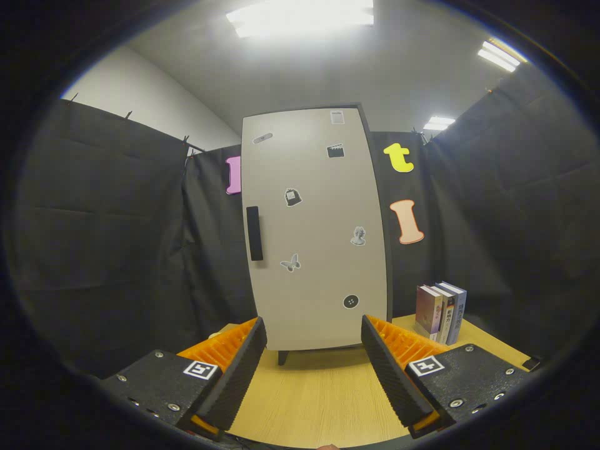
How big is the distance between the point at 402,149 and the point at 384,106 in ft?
5.690

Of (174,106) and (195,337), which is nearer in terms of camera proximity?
(195,337)

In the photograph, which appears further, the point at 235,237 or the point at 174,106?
the point at 174,106

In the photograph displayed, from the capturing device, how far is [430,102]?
197.7cm

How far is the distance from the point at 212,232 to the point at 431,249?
1.332m

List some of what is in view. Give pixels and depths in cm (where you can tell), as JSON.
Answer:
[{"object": "light wooden table", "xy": [310, 400]}, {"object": "dark vertical handle", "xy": [254, 233], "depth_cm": 45.1}, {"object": "tall pale cabinet", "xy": [313, 231]}]

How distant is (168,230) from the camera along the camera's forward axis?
1.054 m

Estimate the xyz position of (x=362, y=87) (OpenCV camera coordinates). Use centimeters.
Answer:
(73.7, -201.2, 191.6)

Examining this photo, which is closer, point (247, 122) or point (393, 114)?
point (247, 122)

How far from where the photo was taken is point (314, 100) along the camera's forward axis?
2258 millimetres

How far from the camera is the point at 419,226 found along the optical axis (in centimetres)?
111.1

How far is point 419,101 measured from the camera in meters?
2.024

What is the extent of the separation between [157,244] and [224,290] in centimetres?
50.1

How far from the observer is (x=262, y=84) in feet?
6.091

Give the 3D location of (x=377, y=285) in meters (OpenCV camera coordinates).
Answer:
(0.178, 0.159, 0.429)

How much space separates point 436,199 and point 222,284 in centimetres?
143.6

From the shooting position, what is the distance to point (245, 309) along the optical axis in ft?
3.313

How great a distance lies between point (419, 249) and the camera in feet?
3.516
